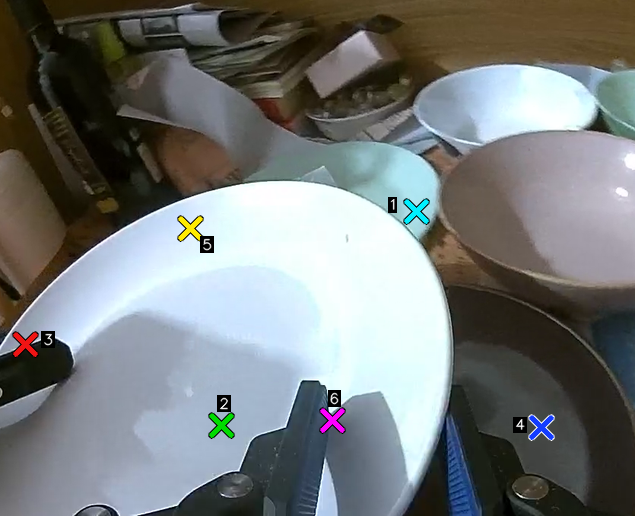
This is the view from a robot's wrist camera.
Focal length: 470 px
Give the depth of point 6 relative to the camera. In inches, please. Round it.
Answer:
Approx. 5 inches
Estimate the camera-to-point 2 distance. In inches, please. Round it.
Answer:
Approx. 6 inches
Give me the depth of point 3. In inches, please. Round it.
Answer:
Approx. 7 inches
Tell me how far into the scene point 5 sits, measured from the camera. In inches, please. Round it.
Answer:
Approx. 8 inches
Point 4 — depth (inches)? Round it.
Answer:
Approx. 7 inches
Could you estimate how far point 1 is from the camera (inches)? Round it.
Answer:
Approx. 13 inches
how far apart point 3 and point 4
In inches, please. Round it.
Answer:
Approx. 9 inches
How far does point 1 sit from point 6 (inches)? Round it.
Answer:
Approx. 9 inches
